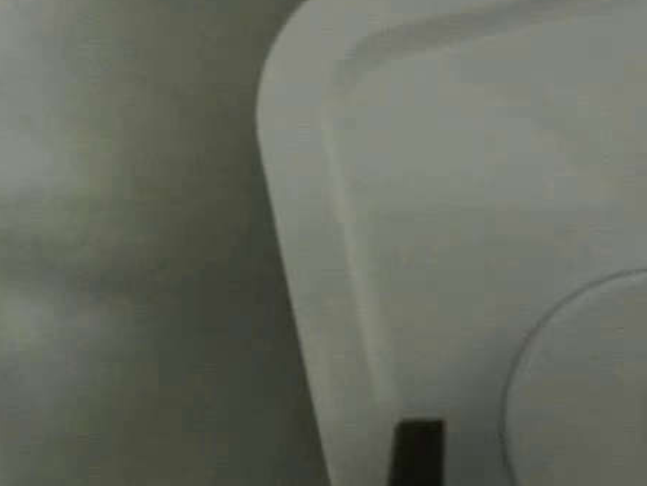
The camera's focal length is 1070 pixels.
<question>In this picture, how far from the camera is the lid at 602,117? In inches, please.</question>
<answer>6.7 in</answer>
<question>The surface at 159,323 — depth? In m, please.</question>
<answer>0.207 m</answer>
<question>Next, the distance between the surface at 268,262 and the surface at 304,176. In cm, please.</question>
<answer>3.3 cm</answer>
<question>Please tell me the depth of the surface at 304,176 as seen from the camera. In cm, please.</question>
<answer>17.6 cm</answer>
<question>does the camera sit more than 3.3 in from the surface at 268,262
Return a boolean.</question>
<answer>True</answer>
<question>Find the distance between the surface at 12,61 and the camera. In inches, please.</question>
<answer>8.3 in</answer>
